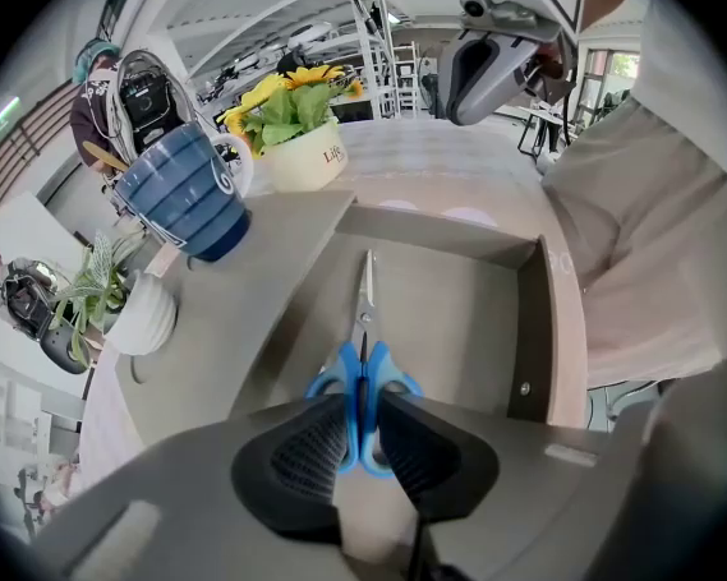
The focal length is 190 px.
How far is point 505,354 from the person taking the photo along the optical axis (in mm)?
106

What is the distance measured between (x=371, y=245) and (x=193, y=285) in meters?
0.149

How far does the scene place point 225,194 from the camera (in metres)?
0.112

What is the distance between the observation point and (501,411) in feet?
0.348

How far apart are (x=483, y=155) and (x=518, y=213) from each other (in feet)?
0.551

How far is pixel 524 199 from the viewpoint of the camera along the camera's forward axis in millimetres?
183

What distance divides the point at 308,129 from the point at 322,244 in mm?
207

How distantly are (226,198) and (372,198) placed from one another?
0.156m

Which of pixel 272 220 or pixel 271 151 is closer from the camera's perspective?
pixel 272 220

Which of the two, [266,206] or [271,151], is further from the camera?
[271,151]

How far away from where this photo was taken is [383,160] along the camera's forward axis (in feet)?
0.913

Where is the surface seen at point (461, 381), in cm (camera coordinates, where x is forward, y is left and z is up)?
(10.8, -6.3, -5.8)

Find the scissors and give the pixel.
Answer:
(362, 388)

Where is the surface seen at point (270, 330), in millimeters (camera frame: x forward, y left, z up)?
(91, 48, -20)

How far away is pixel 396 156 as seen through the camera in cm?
28.0

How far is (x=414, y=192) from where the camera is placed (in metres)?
0.213

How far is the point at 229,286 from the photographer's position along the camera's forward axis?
11.2 centimetres

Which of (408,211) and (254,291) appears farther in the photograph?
(408,211)
